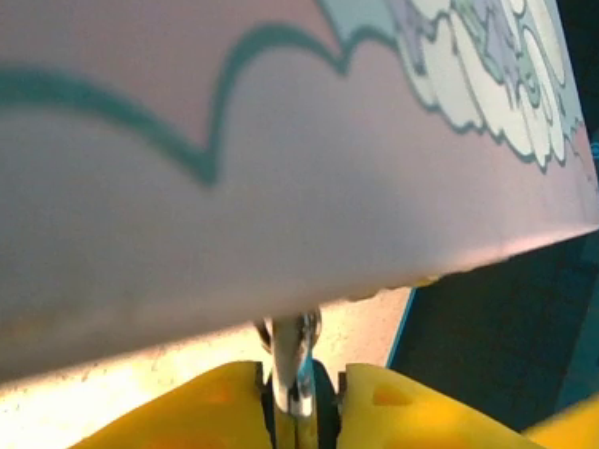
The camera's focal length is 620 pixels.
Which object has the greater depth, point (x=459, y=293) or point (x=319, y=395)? Point (x=459, y=293)
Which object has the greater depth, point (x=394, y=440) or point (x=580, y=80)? Point (x=580, y=80)
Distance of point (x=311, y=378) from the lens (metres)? 0.073 m
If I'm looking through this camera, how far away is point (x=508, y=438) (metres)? 0.070 m
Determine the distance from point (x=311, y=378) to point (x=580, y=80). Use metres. 0.706 m
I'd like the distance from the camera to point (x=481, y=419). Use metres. 0.075 m
